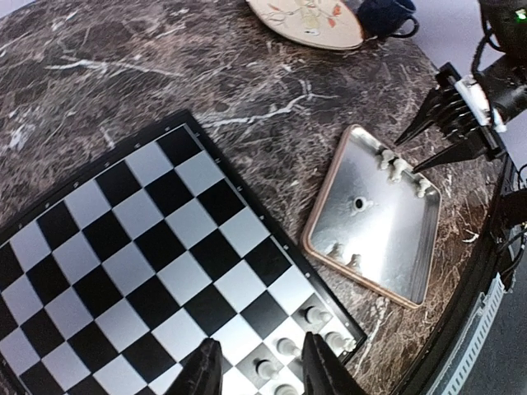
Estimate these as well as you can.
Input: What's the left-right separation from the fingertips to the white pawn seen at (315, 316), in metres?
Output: 0.047 right
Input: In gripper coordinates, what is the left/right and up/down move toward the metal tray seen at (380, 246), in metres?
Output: 0.133 right; 0.079 down
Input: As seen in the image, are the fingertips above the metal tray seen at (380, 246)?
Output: no
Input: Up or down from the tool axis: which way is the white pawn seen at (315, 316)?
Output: down
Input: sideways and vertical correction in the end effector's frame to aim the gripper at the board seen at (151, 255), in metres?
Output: 0.085 left; 0.037 down
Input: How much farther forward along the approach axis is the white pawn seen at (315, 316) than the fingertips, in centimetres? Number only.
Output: 10.0
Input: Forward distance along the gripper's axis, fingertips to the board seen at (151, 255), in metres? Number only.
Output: 0.108
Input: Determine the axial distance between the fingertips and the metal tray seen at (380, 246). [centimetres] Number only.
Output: 18.2
